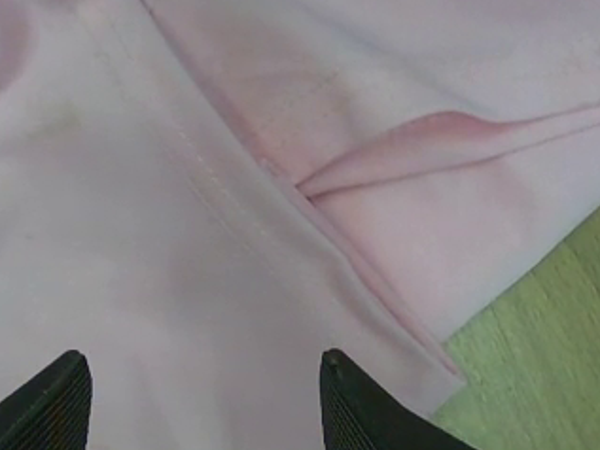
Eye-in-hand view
- Please tell me the depth of the spot at pixel (25,248) as seen from the camera. Tell me briefly.
- 21.5 cm or so.
- distance from camera to the spot at pixel (256,46)? Answer in a sentence.
- I'd estimate 20.0 cm.
- Along the viewing direction, how far away is the spot at pixel (163,174)? Answer in a sentence.
- It's about 20.3 cm away.
- Tell me the distance from the viewpoint to the spot at pixel (292,388). Tell me briefly.
- Looks like 20.3 cm.
- Let me know whether the spot at pixel (508,345) is farther from the camera than 27 cm.
- No.
- Say how far the spot at pixel (396,8) is from the spot at pixel (256,46). Answer in a sentence.
- They're about 3.8 cm apart.
